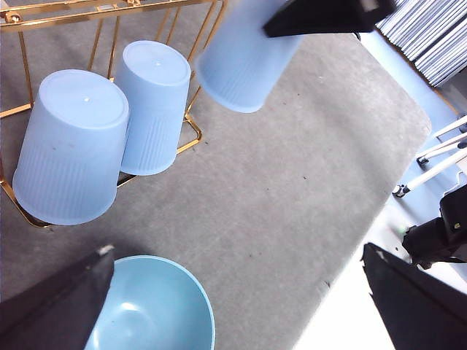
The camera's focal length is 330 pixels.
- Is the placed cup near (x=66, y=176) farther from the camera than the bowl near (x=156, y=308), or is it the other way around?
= bowl
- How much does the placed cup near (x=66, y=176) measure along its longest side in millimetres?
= 124
